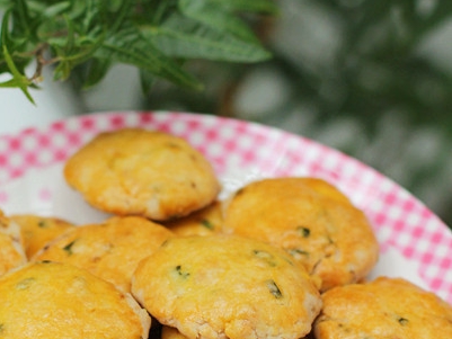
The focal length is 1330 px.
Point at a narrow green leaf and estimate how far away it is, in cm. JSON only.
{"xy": [205, 42], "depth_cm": 52.7}
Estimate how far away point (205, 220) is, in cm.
52.1
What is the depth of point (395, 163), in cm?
66.8
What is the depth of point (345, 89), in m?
0.690
